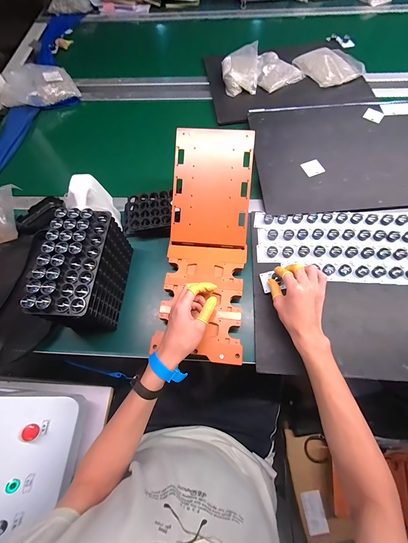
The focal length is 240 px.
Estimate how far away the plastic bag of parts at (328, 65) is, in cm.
76.0
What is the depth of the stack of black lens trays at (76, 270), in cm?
45.6
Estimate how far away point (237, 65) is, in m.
0.743
